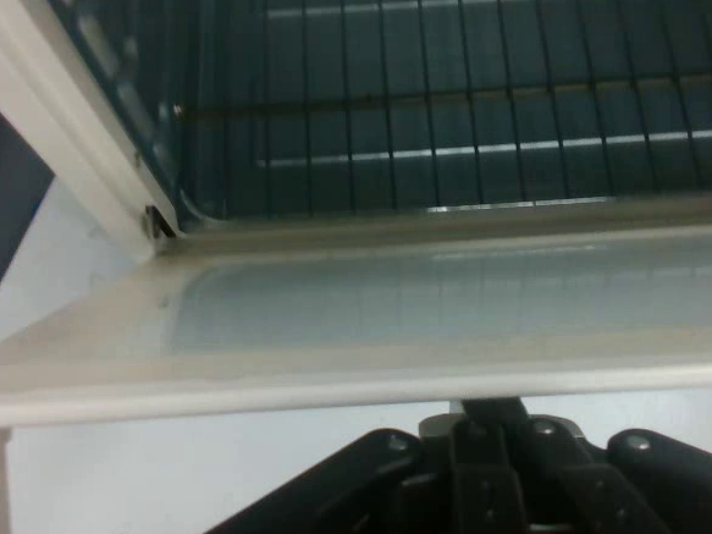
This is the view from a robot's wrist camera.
From the camera's viewpoint, is point (152, 186) closer in than point (624, 143)?
Yes.
Give the depth of point (363, 66) relative to the camera. (in inches) No need to be exact.
18 inches.
What is the depth value of point (191, 160)? (in inches) No need to be exact.
16 inches.
How far does the camera sit from point (330, 209)? (in inches) No need to be exact.
16 inches.
If I drew a straight line from point (191, 160) to point (170, 530), how long would it be? (in inches) No need to be exact.
8 inches.
Please determine how far apart point (624, 143) and point (104, 252) are. (in inches) No need to be exact.
12 inches.
is the camera less than 10 inches away from point (170, 530)
No.
Any idea how far point (363, 66) is from point (152, 186)? (in inches) No need to be exact.
7 inches.
